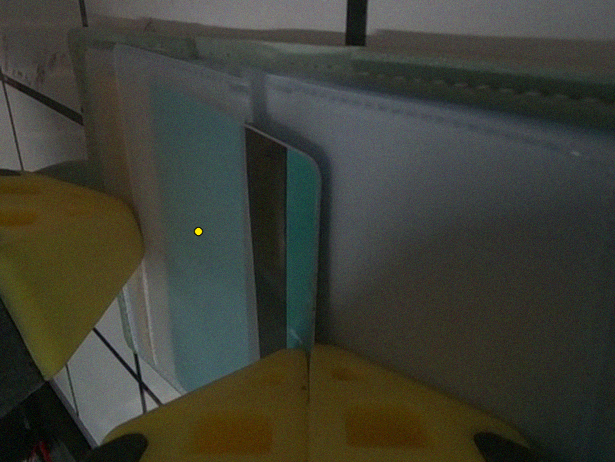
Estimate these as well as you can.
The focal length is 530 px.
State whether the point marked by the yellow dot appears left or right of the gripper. Left
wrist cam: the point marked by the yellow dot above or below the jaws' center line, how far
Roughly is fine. Up by 1 cm
